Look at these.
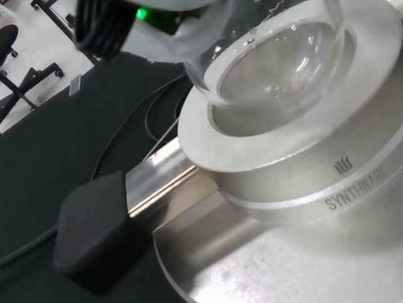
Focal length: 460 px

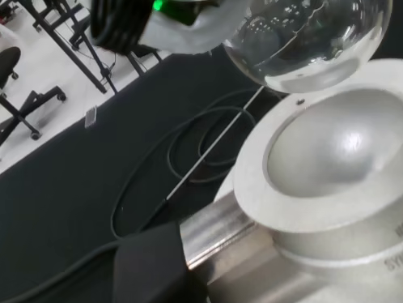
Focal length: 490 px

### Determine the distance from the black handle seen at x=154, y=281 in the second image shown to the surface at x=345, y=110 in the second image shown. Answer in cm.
9.3

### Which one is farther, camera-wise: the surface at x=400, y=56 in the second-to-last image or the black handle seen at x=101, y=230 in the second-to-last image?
black handle seen at x=101, y=230 in the second-to-last image

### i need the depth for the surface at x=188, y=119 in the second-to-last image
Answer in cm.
16.5

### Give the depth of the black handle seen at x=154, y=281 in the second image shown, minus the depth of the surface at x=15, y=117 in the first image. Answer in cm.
-307.2

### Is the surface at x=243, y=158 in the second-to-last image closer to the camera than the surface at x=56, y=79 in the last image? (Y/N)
Y

